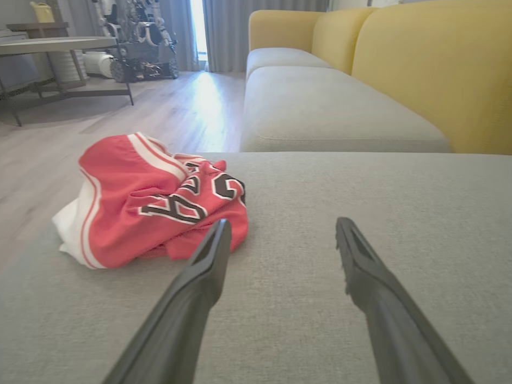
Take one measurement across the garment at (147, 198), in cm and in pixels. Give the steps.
Real size: about 13.3 cm
Opposite edges: (139, 133), (155, 256)
Apparent size = sqrt((155 - 139)^2 + (256 - 133)^2) = 124 px
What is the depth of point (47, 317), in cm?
21.3
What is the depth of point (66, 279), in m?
0.244
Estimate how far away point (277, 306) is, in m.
0.223
